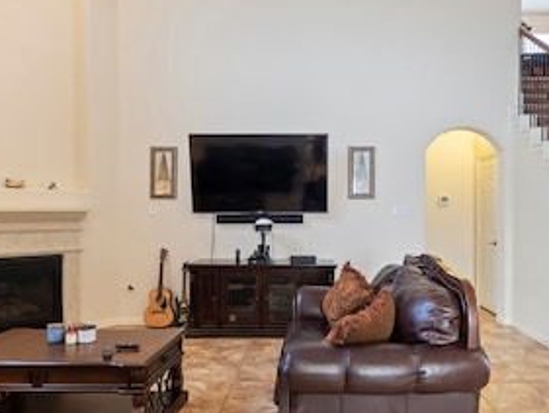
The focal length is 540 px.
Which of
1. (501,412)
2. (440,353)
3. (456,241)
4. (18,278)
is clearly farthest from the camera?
(456,241)

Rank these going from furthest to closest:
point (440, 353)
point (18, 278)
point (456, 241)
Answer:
point (456, 241) → point (18, 278) → point (440, 353)

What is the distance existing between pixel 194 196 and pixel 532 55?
5067 mm

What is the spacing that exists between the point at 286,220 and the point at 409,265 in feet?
8.49

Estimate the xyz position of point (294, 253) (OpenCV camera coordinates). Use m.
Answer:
(0.24, 0.51, 5.94)

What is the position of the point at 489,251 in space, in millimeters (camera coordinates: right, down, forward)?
(2684, 558, 6525)

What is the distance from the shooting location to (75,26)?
588 centimetres

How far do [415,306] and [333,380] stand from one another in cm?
52

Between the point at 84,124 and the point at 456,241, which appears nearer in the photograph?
the point at 84,124

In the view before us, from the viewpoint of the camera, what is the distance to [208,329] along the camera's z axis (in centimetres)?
552

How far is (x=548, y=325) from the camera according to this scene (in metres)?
4.78

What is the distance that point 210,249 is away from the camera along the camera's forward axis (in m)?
5.99

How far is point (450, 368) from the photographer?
2.34m

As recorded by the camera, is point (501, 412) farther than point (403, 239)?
No

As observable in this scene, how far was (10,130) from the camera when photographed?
5440 millimetres

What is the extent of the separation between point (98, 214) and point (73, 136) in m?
0.85

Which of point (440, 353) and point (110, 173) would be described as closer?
point (440, 353)

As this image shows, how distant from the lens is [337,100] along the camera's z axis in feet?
19.4

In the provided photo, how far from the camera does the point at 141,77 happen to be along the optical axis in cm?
604

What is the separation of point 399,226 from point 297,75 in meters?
1.99

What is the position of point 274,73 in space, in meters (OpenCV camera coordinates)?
(0.03, -1.45, 5.97)

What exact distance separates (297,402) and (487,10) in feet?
16.5

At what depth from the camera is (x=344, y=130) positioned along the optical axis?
232 inches
